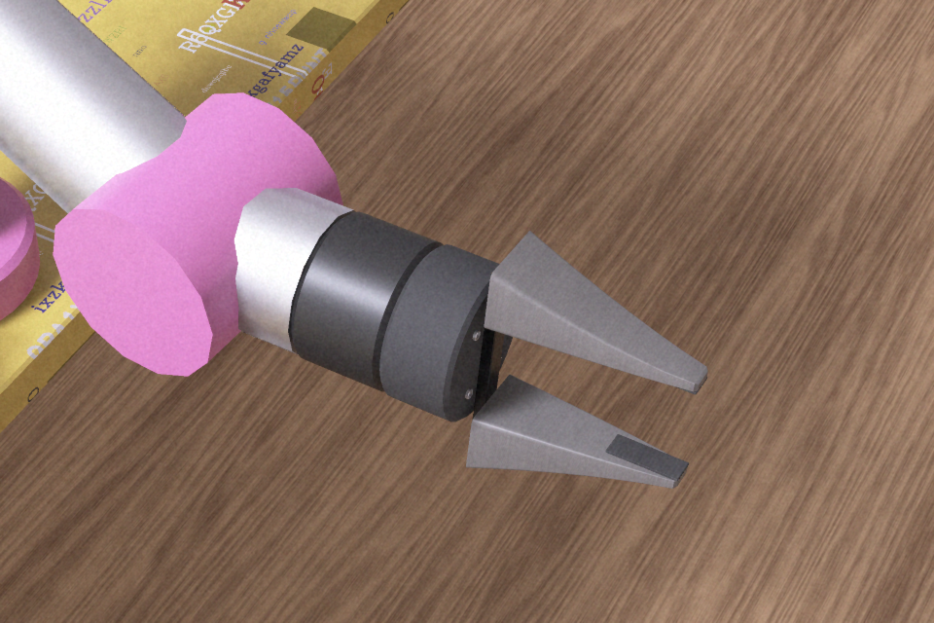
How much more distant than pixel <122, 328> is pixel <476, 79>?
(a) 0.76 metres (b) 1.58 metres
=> (b) 1.58 metres
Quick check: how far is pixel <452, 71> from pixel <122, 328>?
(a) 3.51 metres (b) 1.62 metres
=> (b) 1.62 metres
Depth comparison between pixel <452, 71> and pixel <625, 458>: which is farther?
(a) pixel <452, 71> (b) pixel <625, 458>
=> (a) pixel <452, 71>
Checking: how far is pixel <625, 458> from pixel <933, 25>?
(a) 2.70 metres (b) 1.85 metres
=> (b) 1.85 metres
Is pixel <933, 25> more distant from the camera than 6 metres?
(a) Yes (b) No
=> (b) No
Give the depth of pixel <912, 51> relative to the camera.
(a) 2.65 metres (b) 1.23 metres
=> (a) 2.65 metres
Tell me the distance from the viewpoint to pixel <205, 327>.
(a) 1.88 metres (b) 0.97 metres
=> (b) 0.97 metres
